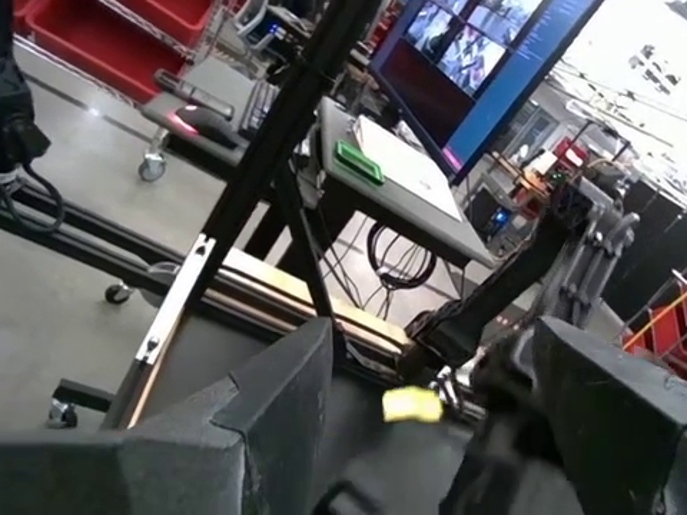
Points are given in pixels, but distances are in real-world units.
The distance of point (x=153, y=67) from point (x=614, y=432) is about 241.2 centimetres.
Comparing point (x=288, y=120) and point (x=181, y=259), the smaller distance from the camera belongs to point (x=288, y=120).
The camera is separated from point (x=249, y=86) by 126.0 centimetres.
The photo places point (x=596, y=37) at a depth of 430.4 centimetres.
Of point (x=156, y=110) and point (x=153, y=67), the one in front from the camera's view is point (x=156, y=110).
